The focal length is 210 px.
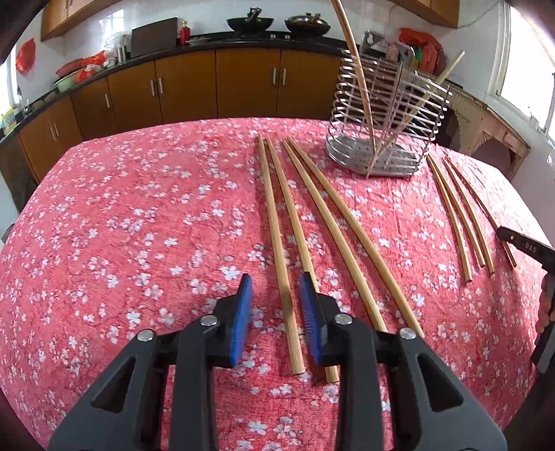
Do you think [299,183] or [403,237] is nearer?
[403,237]

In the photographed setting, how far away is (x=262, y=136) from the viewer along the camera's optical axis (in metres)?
0.27

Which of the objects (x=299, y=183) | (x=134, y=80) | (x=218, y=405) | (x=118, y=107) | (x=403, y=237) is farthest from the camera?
(x=118, y=107)

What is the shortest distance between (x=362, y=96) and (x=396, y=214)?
0.12 metres

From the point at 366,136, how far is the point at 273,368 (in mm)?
333

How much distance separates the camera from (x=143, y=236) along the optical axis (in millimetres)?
150

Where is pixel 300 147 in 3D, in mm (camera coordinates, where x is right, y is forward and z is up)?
(30, 256, 99)

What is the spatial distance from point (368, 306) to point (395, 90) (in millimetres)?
188

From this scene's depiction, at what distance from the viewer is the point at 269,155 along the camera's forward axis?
0.24 m

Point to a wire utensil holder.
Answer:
[385,115]

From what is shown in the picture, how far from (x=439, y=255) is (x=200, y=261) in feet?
0.69

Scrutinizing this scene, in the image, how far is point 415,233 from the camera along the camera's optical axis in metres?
0.17

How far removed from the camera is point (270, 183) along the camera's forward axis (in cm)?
19.7

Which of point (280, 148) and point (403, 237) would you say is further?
point (280, 148)

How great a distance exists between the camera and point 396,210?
19.4 centimetres

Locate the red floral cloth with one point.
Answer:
(139, 226)

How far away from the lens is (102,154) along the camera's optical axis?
23.4 centimetres

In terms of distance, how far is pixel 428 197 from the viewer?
218 millimetres

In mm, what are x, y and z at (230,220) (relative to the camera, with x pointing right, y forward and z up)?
(-37, 168, 4)
